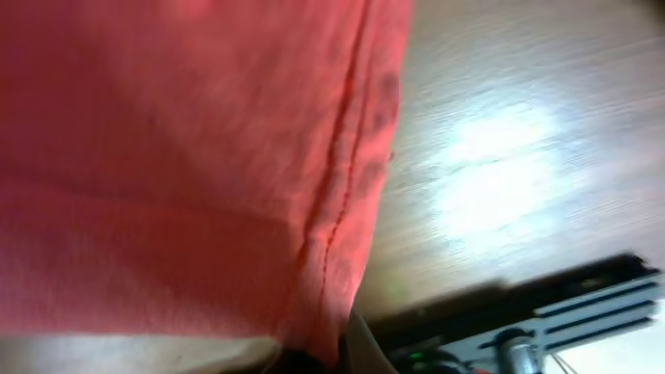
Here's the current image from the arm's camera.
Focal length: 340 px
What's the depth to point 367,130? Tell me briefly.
Point 367,130 lies at roughly 0.200 metres from the camera.

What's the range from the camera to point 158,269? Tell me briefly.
Point 158,269 lies at roughly 0.207 metres from the camera.

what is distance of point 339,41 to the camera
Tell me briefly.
Point 339,41 lies at roughly 0.179 metres from the camera.

